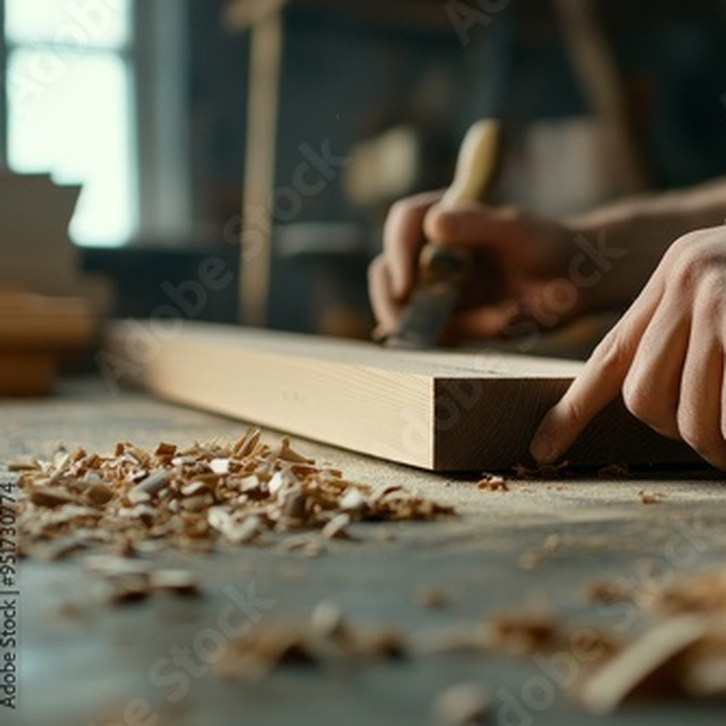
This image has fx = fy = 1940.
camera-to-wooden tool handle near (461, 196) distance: 108.2 centimetres
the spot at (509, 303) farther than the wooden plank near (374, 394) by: 26.8 centimetres
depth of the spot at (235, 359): 100.6 centimetres
